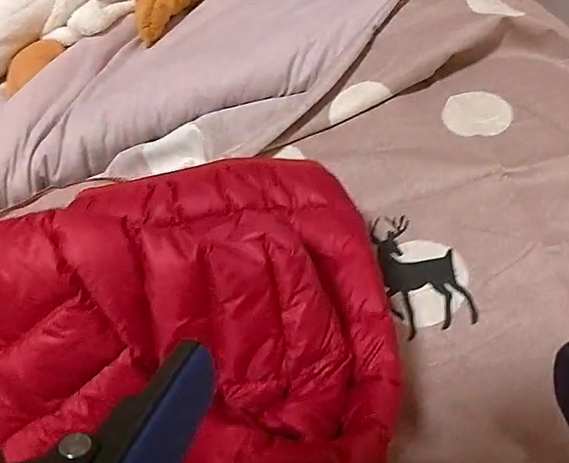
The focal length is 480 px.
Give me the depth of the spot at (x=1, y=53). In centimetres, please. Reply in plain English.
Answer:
The camera is separated from the spot at (x=1, y=53) by 56.9 cm.
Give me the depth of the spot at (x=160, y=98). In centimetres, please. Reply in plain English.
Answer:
The camera is separated from the spot at (x=160, y=98) by 47.7 cm.
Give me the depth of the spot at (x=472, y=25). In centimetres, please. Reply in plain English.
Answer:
The camera is separated from the spot at (x=472, y=25) by 43.3 cm.
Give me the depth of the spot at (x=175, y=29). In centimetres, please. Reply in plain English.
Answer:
The camera is separated from the spot at (x=175, y=29) by 57.5 cm.
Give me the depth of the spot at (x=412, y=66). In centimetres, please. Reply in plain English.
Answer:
The camera is separated from the spot at (x=412, y=66) by 44.3 cm.
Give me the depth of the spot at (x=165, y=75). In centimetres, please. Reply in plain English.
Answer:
The camera is separated from the spot at (x=165, y=75) by 49.3 cm.
